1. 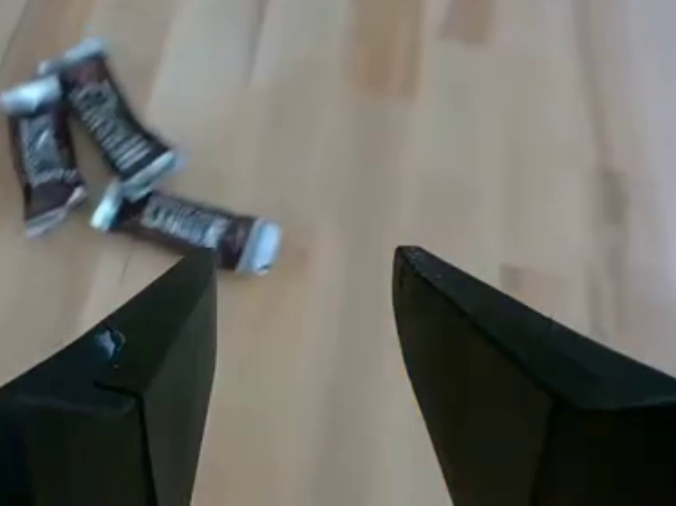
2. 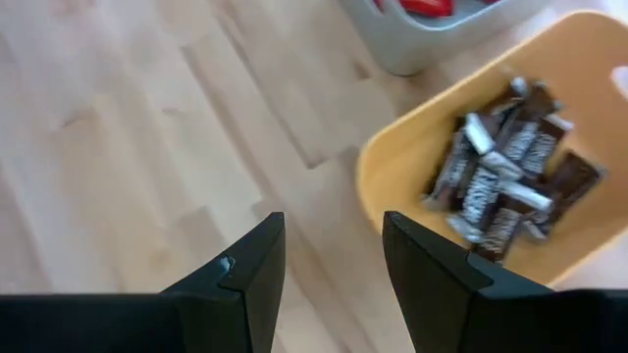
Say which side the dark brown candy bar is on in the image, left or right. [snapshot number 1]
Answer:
Left
